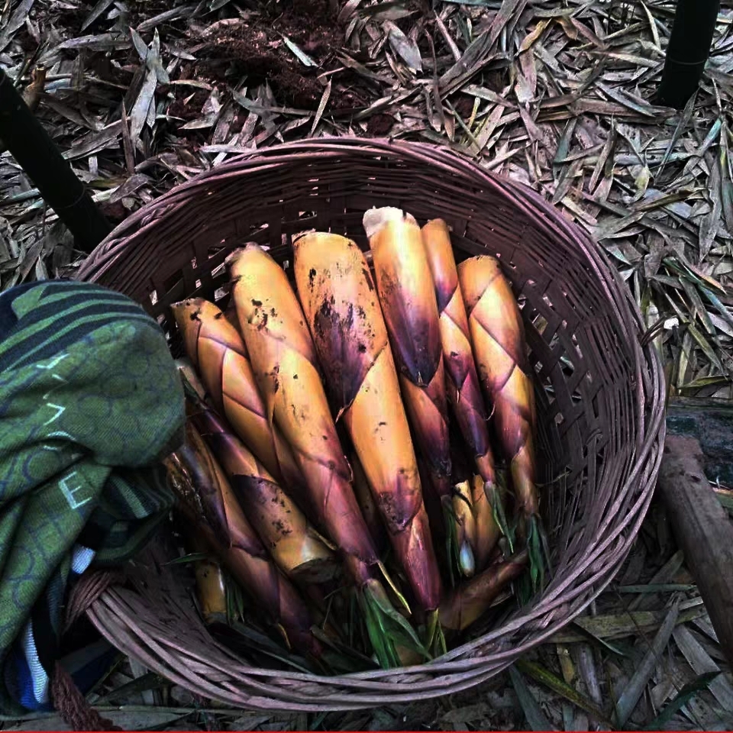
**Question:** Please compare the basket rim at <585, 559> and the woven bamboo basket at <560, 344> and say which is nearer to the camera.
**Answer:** the basket rim

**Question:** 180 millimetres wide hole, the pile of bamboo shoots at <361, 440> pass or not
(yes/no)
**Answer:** no

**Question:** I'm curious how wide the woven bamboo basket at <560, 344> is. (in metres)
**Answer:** 0.477 metres

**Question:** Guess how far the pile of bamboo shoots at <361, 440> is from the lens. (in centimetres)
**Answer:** 88.4 centimetres

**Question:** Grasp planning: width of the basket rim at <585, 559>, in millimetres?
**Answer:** 483 millimetres

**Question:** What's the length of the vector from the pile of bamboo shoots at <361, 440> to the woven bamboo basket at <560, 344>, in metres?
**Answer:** 0.210 metres

